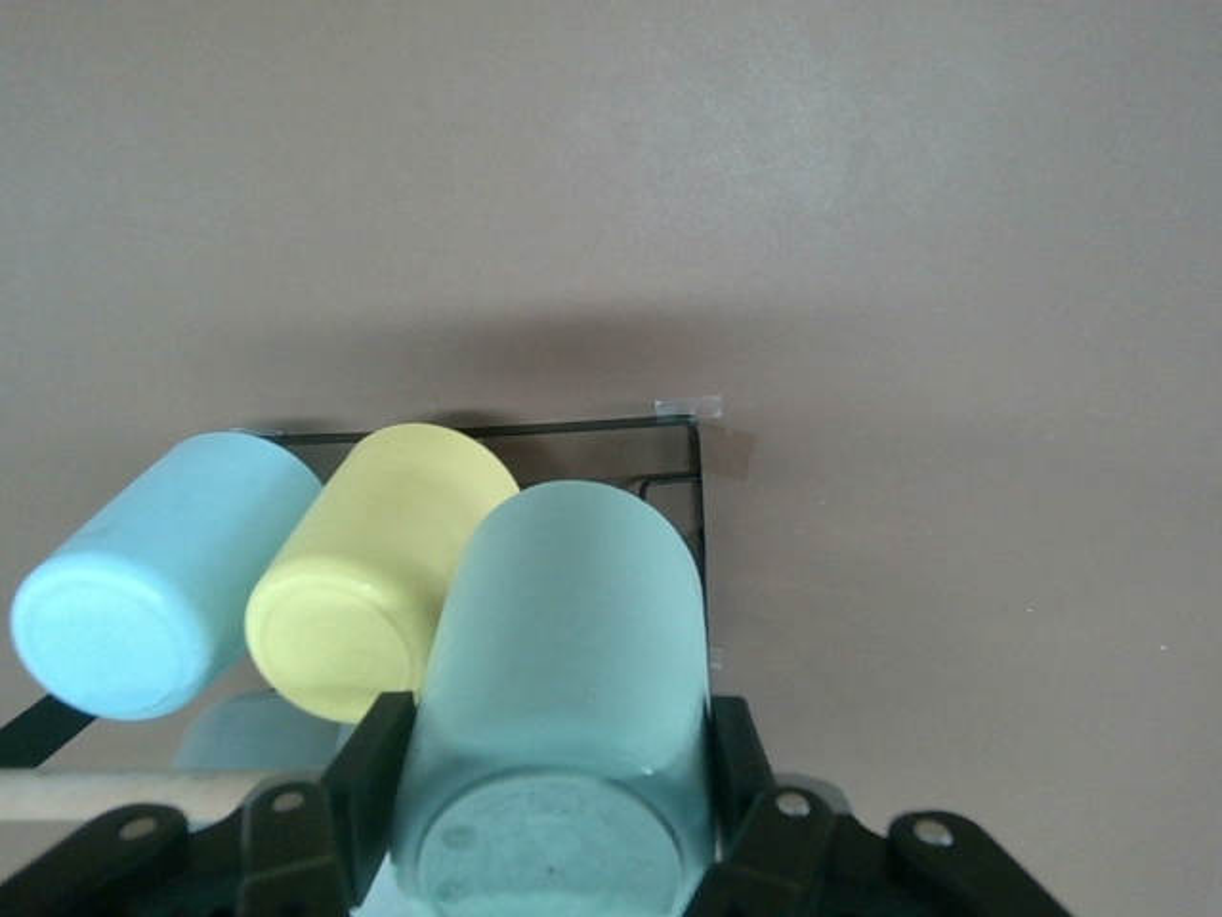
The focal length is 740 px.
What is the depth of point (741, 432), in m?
0.345
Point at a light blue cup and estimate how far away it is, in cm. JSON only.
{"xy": [128, 616], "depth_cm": 21.1}
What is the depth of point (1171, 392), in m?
0.325
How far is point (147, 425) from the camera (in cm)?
36.4
